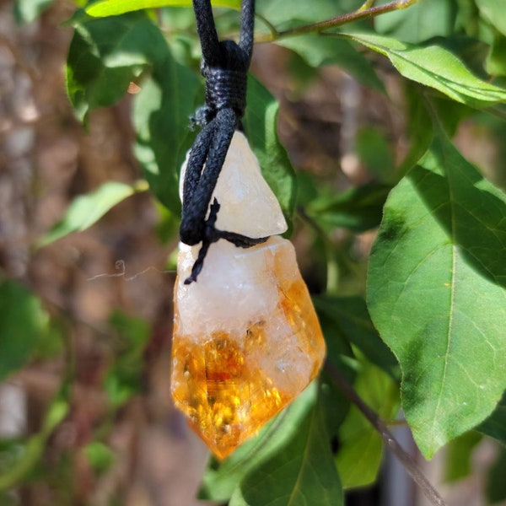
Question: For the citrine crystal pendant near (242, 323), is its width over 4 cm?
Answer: no

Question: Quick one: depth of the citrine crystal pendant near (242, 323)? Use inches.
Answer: The estimated depth of the citrine crystal pendant near (242, 323) from the camera is 5.7 in.

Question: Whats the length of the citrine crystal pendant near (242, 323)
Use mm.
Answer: At its longest, the citrine crystal pendant near (242, 323) measures roughly 44 mm.

